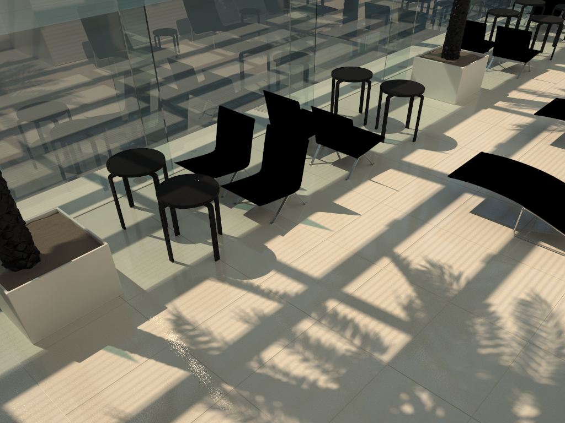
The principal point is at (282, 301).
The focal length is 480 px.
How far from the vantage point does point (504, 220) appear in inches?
239

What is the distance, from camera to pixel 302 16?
7.10m

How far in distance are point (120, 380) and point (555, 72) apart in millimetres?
10868

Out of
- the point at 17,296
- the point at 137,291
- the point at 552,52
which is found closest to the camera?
the point at 17,296

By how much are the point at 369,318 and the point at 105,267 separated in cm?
267

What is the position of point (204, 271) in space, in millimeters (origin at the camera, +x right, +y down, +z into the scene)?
(-864, -330, 5359)

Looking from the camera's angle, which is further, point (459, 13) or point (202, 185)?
point (459, 13)

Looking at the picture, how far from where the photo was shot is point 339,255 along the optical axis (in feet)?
18.2

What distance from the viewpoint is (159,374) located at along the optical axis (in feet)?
14.1

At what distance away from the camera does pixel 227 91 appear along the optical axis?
7034 millimetres

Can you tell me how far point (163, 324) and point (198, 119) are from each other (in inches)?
140

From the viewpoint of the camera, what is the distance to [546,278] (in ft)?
17.1

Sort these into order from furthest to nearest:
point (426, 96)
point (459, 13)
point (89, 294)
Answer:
point (426, 96), point (459, 13), point (89, 294)

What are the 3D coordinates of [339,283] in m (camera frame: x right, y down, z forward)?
(0.62, -0.18, 5.18)

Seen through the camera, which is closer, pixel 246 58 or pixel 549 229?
pixel 549 229

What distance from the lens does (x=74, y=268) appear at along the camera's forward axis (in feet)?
14.8

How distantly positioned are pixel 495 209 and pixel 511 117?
3230 mm

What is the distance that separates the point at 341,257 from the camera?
5526 mm

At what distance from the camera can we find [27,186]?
5.54m

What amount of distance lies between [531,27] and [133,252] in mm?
12945

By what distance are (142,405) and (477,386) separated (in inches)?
113

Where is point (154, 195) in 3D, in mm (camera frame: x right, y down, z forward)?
(-1753, -1446, 6575)

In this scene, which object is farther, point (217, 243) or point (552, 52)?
point (552, 52)
